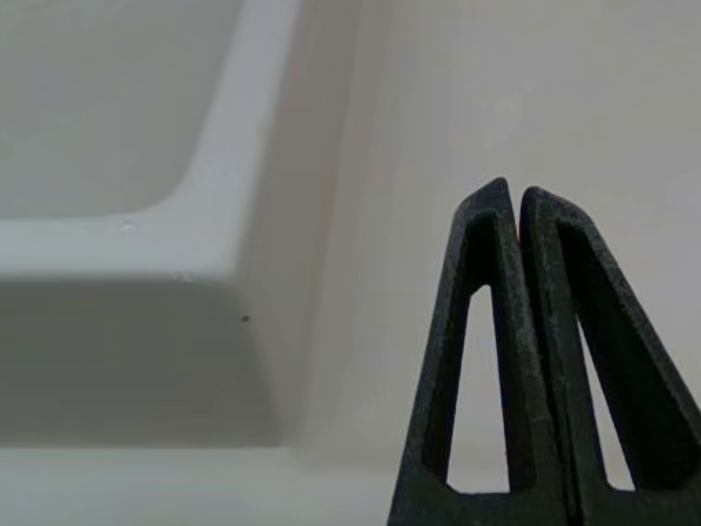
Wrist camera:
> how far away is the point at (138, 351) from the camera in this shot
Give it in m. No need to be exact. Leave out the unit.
0.18
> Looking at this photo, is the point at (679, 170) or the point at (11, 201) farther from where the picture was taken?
point at (11, 201)
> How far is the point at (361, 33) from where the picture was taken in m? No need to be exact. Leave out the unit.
0.32
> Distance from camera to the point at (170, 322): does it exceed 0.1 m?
yes
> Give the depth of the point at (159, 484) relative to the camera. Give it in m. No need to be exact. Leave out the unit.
0.19
